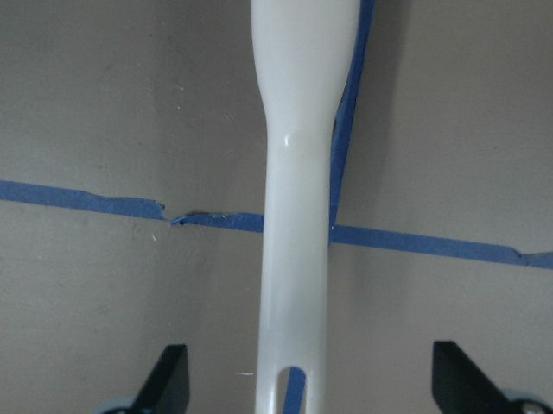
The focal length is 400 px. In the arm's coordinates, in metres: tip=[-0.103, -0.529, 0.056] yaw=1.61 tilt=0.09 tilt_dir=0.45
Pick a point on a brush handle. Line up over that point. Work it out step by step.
Brush handle: pixel (304, 38)
Spot straight below the gripper: (308, 354)
Error right in the image ≈ -0.001 m
Error up in the image ≈ 0.119 m
Image right, in the arm's axes = (cos(yaw), sin(yaw)) = (cos(1.61), sin(1.61)) = (-0.039, 0.999)
Image up, in the arm's axes = (-sin(yaw), cos(yaw)) = (-0.999, -0.039)
Move = error right × image right + error up × image up = -0.001 × (-0.039, 0.999) + 0.119 × (-0.999, -0.039) = (-0.119, -0.006) m
New position = tip + move = (-0.103, -0.529) + (-0.119, -0.006) = (-0.222, -0.535) m
Distance to move = √((-0.119)² + (-0.006)²) = 0.119 m
Lined up before the move (within 0.02 m)? 0.119 ≥ 0.02, so no
